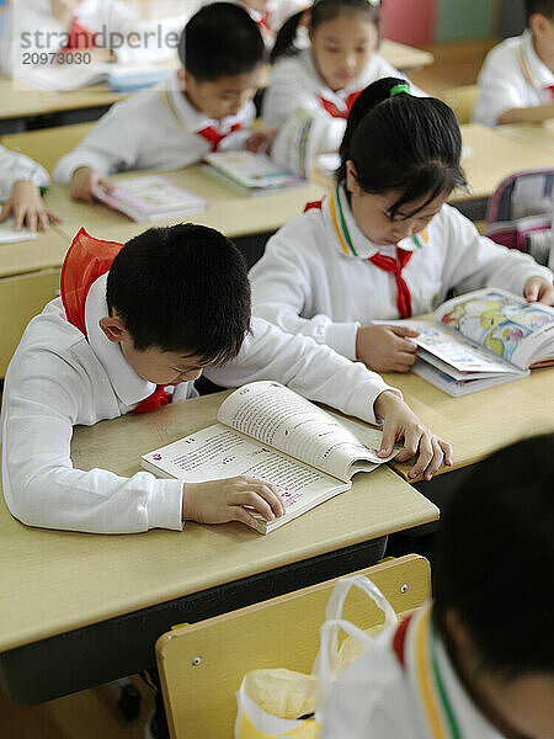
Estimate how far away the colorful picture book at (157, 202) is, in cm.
254.9
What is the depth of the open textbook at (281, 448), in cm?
145.1
